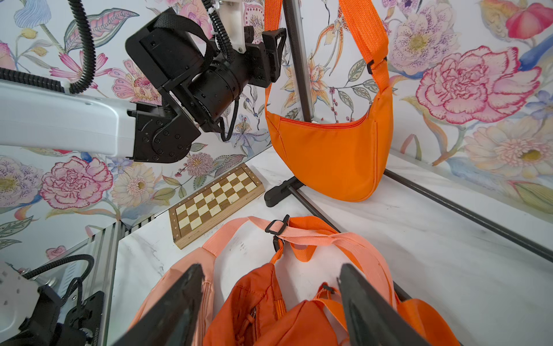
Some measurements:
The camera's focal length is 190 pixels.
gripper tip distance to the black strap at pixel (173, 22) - 9 inches
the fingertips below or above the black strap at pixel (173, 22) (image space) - below
